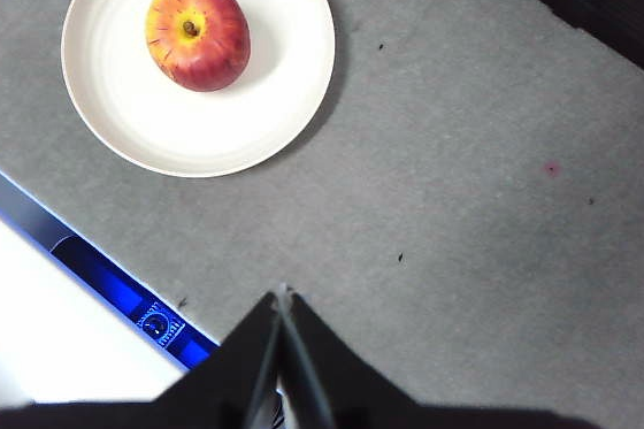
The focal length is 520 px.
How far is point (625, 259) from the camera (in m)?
0.382
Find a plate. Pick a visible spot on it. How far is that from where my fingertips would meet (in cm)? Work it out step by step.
Where the fingertips would meet: pixel (286, 303), depth ≈ 13.4 cm
Plate: pixel (278, 100), depth ≈ 39.0 cm
Forward = object depth − fingertip depth = 39.0 − 13.4 = 25.6 cm
Right of the fingertips ≈ -0.6 cm
Down from the fingertips ≈ -10.3 cm
Total distance = √(forward² + right² + down²) = √(25.6² + (-0.6)² + (-10.3)²) = 27.6 cm
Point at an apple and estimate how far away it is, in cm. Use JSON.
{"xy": [197, 36], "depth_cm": 34.2}
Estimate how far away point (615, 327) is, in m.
0.374
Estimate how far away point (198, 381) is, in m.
0.085
